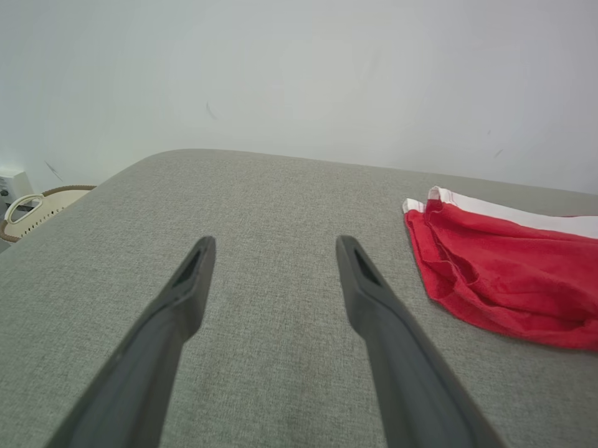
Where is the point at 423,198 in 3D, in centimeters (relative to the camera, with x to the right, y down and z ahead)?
(13.5, -2.8, 34.6)

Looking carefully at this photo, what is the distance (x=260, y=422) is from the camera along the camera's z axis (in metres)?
0.16

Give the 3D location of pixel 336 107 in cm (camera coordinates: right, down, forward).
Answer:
(6.7, -21.5, 56.1)

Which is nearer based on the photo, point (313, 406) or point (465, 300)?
point (313, 406)

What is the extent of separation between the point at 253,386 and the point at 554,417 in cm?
16.2

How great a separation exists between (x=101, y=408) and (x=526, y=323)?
241 mm

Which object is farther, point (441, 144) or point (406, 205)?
point (441, 144)

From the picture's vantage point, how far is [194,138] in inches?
24.22

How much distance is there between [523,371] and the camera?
0.612 feet

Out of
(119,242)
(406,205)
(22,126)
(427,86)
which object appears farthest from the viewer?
(22,126)

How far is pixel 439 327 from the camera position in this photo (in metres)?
0.20

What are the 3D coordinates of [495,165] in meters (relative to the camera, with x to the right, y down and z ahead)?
(0.363, -0.108, 0.588)

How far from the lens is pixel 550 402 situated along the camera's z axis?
6.82 inches

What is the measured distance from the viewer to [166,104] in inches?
23.05

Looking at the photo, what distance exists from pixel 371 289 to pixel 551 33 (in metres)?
0.63

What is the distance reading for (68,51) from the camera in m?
0.55

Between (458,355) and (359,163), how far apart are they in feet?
1.52

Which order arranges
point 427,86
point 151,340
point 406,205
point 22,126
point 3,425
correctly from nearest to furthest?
point 151,340 → point 3,425 → point 406,205 → point 427,86 → point 22,126

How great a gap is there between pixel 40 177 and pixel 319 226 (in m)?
0.81

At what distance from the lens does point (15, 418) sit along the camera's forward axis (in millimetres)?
146

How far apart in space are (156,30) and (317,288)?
1.885 feet

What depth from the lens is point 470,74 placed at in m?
0.52
